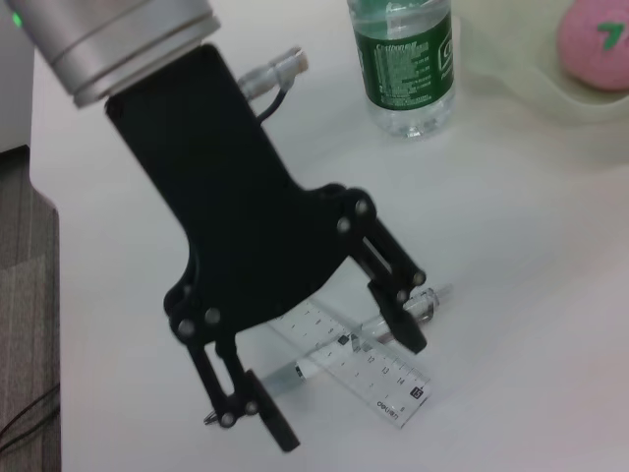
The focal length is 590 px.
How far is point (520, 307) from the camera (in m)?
0.32
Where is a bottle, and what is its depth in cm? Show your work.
Position in the image: (403, 34)
Opposite edges: (361, 69), (452, 66)
Apparent size = √((452 - 361)² + (69 - 66)²) = 91 px
True size ≈ 5.6 cm
Depth = focal length · true size / apparent size = 590 · 5.6 / 91 = 36.3 cm
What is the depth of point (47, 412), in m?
1.24
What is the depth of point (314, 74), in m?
0.48
